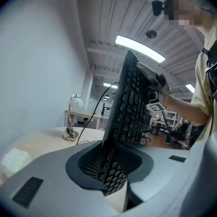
(1) i need the depth for pixel x=99, y=90
Solution: 5.4 metres or so.
(2) If I'm looking through this camera, how far away is pixel x=74, y=85?
Solution: Looks like 1.8 metres.
(3) How far away does pixel x=98, y=74 sit from the point where this was shot?
Solution: Its depth is about 3.1 metres.
(4) How far into the scene is pixel x=64, y=57, counting from the camera?
Solution: About 0.9 metres.
